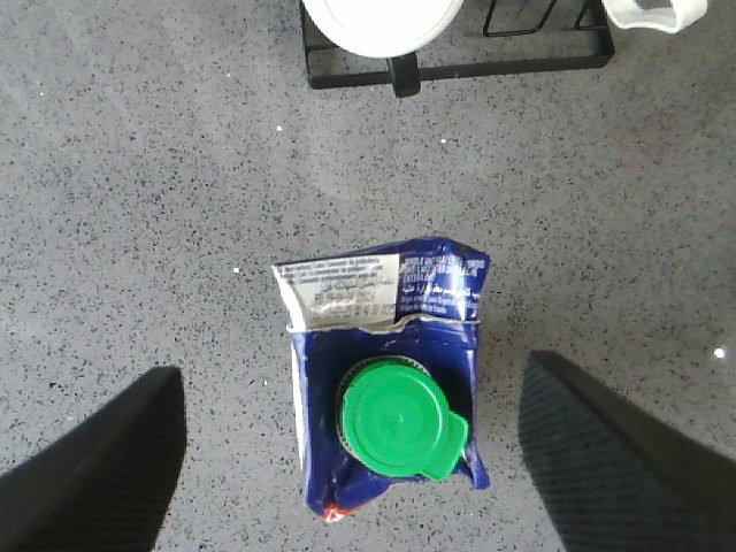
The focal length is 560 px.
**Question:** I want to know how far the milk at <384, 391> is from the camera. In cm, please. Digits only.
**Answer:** 17.1

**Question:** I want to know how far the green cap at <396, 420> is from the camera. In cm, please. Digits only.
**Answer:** 16.9

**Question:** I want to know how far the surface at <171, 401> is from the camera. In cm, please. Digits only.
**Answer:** 9.8

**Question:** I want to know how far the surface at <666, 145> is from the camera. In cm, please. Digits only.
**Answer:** 42.7

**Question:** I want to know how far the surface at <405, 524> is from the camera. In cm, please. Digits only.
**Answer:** 34.4

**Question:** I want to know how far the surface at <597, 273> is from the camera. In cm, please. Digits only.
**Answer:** 39.4

